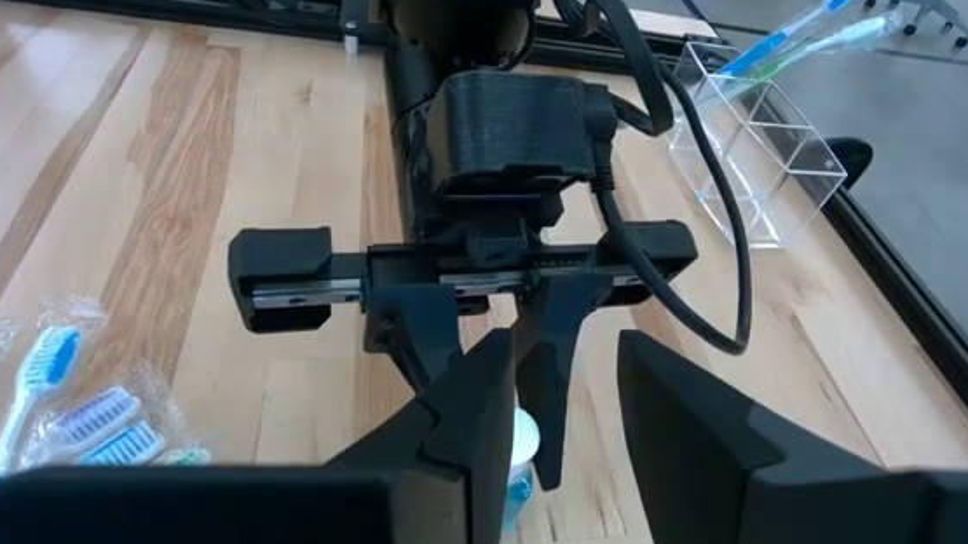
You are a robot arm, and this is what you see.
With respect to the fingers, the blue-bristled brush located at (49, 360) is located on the left.
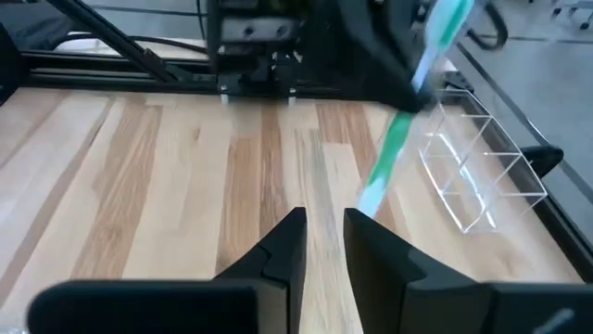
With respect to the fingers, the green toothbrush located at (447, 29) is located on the right.
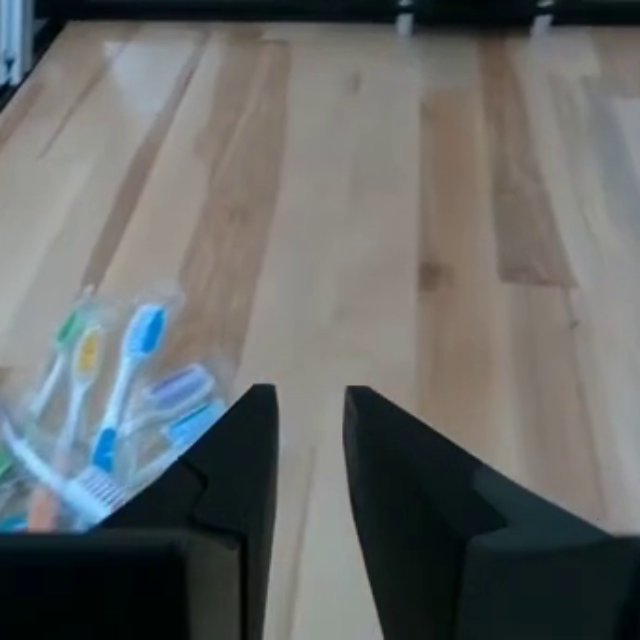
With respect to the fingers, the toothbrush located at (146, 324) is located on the left.
